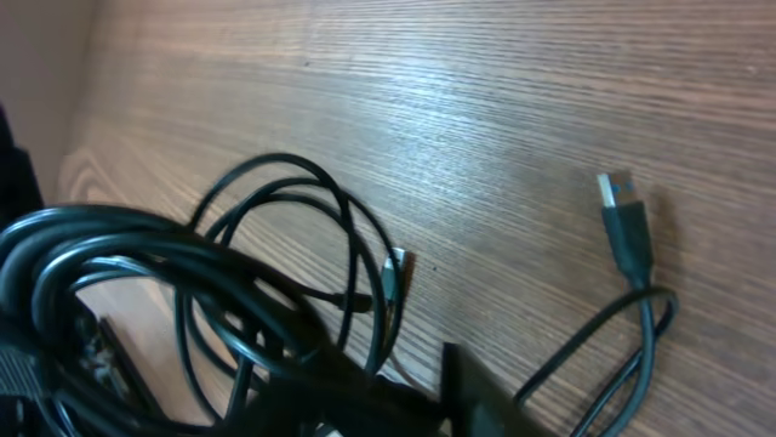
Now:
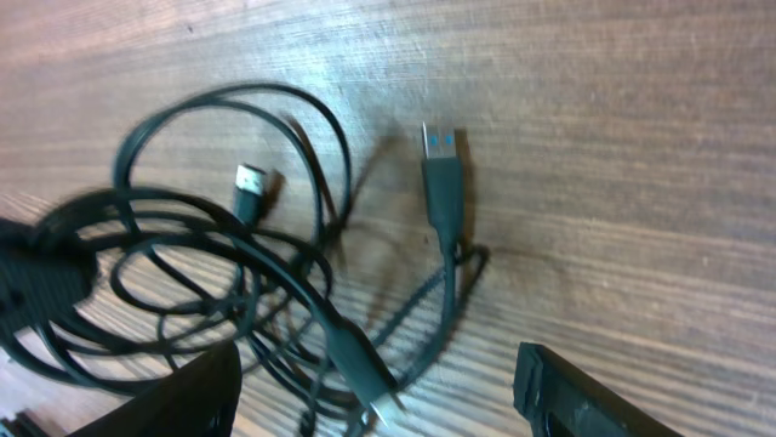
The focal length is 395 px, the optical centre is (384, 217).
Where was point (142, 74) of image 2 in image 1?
[262, 86]
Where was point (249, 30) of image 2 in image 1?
[347, 77]
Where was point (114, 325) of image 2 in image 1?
hidden
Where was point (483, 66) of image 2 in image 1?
[504, 152]
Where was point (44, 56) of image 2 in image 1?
[195, 52]
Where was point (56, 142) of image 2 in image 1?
[185, 118]
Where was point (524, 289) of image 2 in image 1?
[493, 324]
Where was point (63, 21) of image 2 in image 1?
[216, 30]
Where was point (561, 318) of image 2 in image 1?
[514, 353]
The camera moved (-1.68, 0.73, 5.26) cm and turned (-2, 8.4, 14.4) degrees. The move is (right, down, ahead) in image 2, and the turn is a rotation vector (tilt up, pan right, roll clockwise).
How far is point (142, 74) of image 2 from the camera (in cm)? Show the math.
Same point in image 1: (262, 86)
Lens distortion: small
With the camera's turn undone = (262, 86) rotated by (2, -8.4, -14.4) degrees = (160, 106)
Parallax in y = 106 − 74 = 32 px
Pixels from centre = 106 − 217 = -111 px
Depth = (focal length × move down − pixels from centre × move ahead) / parallax = (395 × 0.73 − (-111) × 5.26) / 32 = (288.35 − (-583.86)) / 32 = 872.21 / 32 = 27.3 cm
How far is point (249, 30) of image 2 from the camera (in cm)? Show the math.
Same point in image 1: (347, 77)
Lens distortion: small
With the camera's turn undone = (347, 77) rotated by (2, -8.4, -14.4) degrees = (250, 78)
Parallax in y = 78 − 30 = 48 px
Pixels from centre = 78 − 217 = -139 px
Depth = (focal length × move down − pixels from centre × move ahead) / parallax = (395 × 0.73 − (-139) × 5.26) / 48 = (288.35 − (-731.14)) / 48 = 1019.49 / 48 = 21.2 cm
